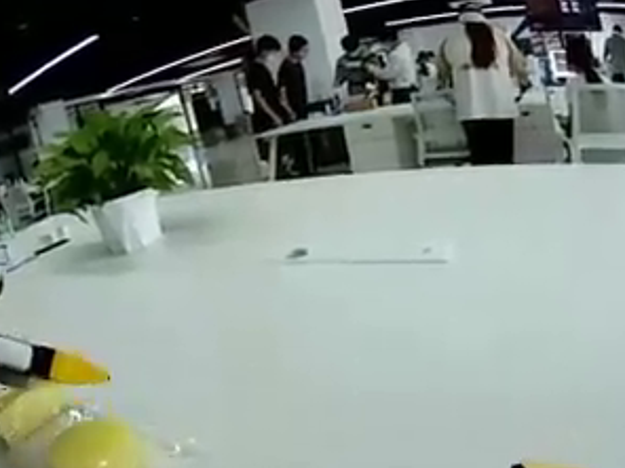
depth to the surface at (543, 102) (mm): 2671
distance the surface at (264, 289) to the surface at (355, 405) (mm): 285
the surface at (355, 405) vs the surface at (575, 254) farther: surface at (575, 254)
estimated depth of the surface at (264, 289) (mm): 609
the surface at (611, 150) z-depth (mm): 2128
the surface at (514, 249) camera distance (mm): 585
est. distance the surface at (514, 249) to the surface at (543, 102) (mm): 2639
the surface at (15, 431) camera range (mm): 339
